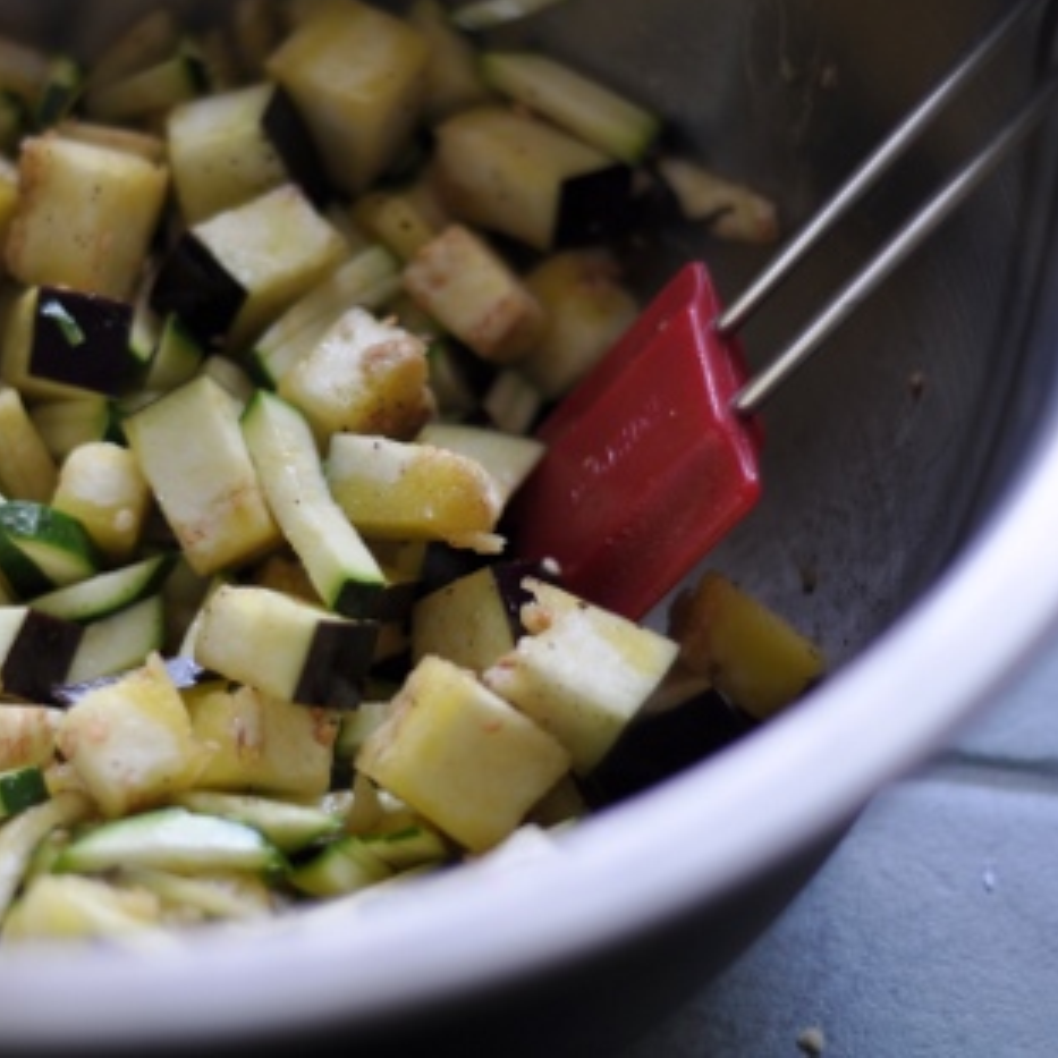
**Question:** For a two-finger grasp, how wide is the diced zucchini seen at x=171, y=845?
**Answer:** approx. 10 mm

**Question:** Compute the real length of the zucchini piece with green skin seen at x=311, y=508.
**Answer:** approx. 41 mm

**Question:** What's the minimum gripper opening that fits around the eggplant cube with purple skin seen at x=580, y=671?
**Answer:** approx. 23 mm

